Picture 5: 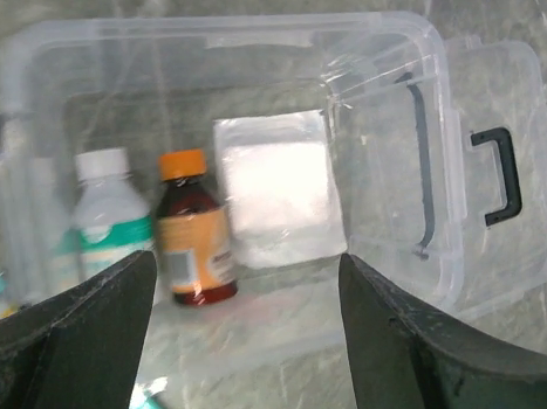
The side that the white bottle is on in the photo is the left.
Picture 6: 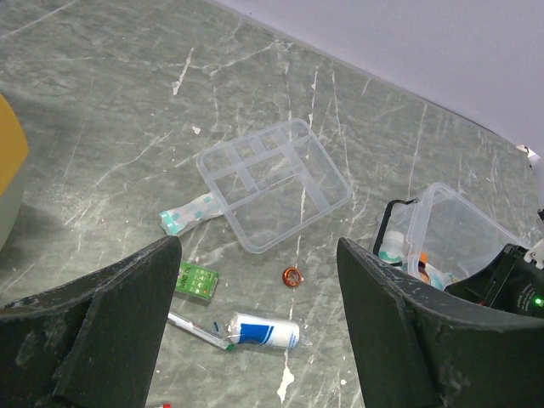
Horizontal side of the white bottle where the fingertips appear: left
